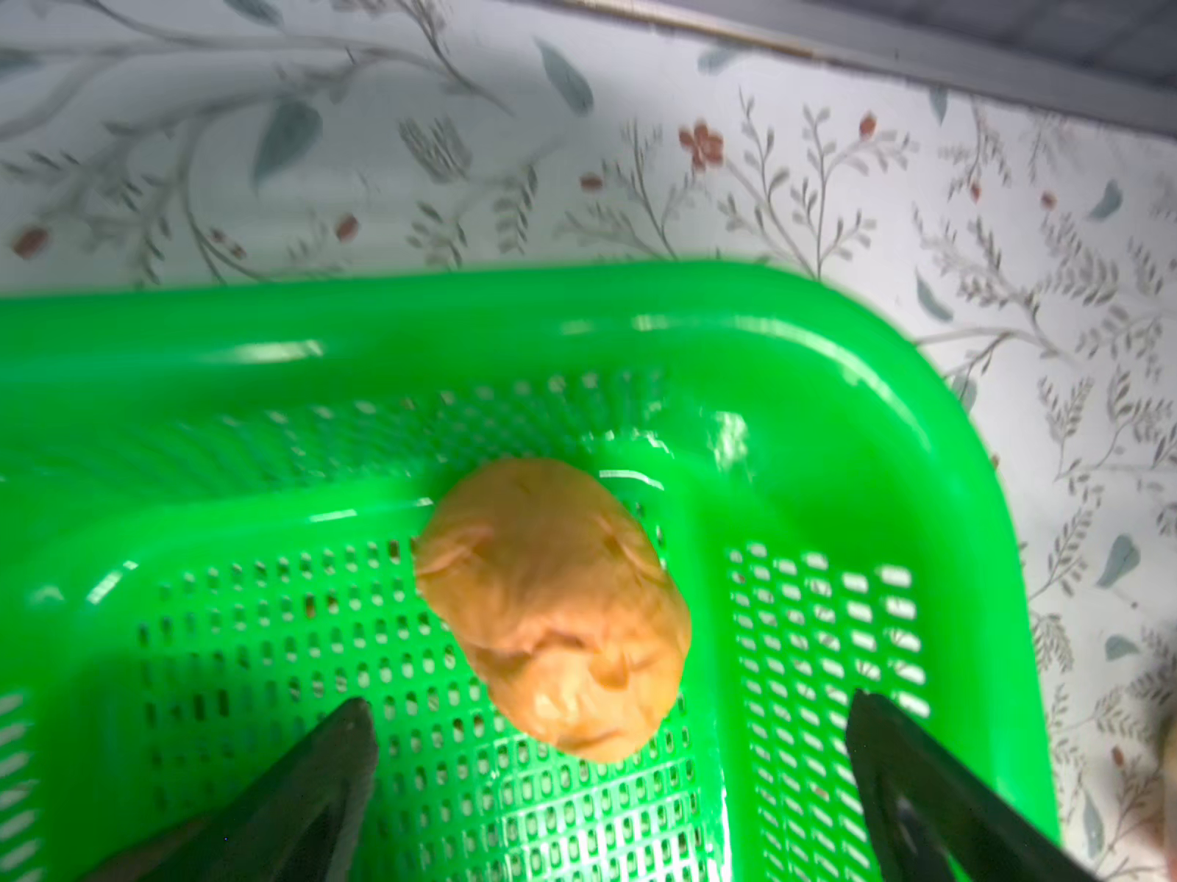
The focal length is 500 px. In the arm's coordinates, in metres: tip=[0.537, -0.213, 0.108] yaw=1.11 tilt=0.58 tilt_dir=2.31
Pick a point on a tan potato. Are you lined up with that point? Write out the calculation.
Tan potato: pixel (545, 583)
Spot straight below the gripper: (579, 670)
Offset right in the image ~ -0.008 m
Offset up in the image ~ 0.019 m
Image right, in the arm's axes = (cos(yaw), sin(yaw)) = (cos(1.11), sin(1.11)) = (0.445, 0.896)
Image up, in the arm's axes = (-sin(yaw), cos(yaw)) = (-0.896, 0.445)
Move = offset right * image right + offset up * image up = -0.008 * (0.445, 0.896) + 0.019 * (-0.896, 0.445) = (-0.021, 0.001) m
New position = tip + move = (0.537, -0.213) + (-0.021, 0.001) = (0.516, -0.212) m
Distance to move = sqrt((-0.021)**2 + 0.001**2) = 0.021 m
Lined up (within 0.02 m)? 0.021 >= 0.02, so no
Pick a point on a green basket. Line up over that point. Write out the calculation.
Green basket: pixel (182, 464)
Spot straight below the gripper: (579, 670)
Offset right in the image ~ -0.090 m
Offset up in the image ~ 0.048 m
Image right, in the arm's axes = (cos(yaw), sin(yaw)) = (cos(1.11), sin(1.11)) = (0.445, 0.896)
Image up, in the arm's axes = (-sin(yaw), cos(yaw)) = (-0.896, 0.445)
Move = offset right * image right + offset up * image up = -0.090 * (0.445, 0.896) + 0.048 * (-0.896, 0.445) = (-0.083, -0.059) m
New position = tip + move = (0.537, -0.213) + (-0.083, -0.059) = (0.454, -0.272) m
Distance to move = sqrt((-0.083)**2 + (-0.059)**2) = 0.102 m
Already lined up (within 0.02 m)? 0.102 >= 0.02, so no
